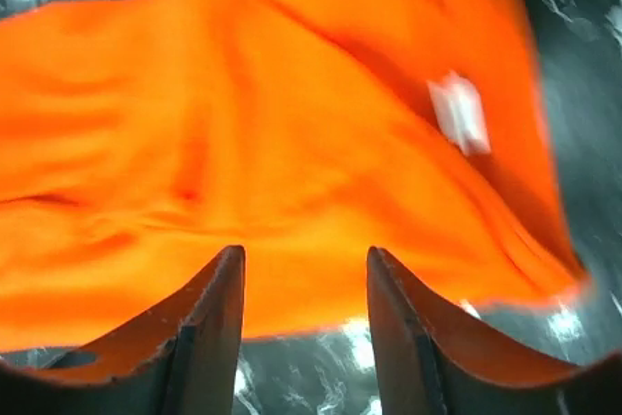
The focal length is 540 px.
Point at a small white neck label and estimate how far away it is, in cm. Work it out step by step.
Pixel: (457, 99)
Edge pixels: (449, 74), (470, 152)
Span in pixels = √((470 - 449)² + (152 - 74)²) = 81 px
Real span ≈ 3.5 cm
Depth = focal length · real span / span in pixels = 540 · 3.5 / 81 = 23.3 cm
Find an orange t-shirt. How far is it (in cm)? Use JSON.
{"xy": [66, 155], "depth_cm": 31.0}
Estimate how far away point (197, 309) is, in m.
0.099
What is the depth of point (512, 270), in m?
0.233
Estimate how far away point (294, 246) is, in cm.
27.7
